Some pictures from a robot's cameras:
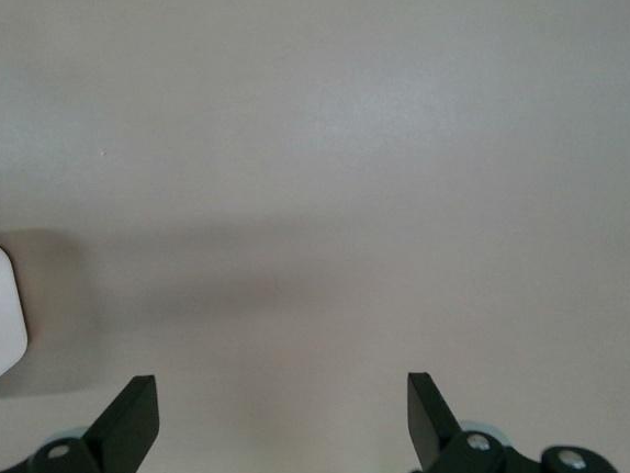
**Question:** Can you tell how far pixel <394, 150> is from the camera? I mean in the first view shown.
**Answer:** around 57.5 cm

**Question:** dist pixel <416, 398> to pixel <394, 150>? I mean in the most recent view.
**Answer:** around 47.5 cm

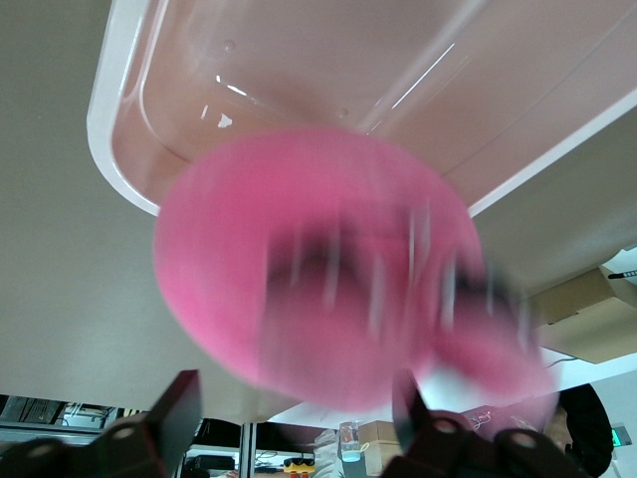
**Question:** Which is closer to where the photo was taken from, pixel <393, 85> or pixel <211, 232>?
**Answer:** pixel <211, 232>

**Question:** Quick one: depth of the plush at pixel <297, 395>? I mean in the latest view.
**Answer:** around 15.9 cm

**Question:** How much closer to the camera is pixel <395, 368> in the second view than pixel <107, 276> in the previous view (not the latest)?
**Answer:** 45.4 cm

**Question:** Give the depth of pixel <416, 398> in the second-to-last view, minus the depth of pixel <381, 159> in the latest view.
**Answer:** -6.6 cm

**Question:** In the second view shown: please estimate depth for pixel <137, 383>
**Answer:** around 94.1 cm

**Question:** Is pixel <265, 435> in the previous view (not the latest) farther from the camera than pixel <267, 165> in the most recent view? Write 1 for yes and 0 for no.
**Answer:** 1

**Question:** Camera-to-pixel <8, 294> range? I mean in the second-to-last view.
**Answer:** around 58.7 cm

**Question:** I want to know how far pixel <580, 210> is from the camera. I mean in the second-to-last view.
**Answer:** around 58.3 cm

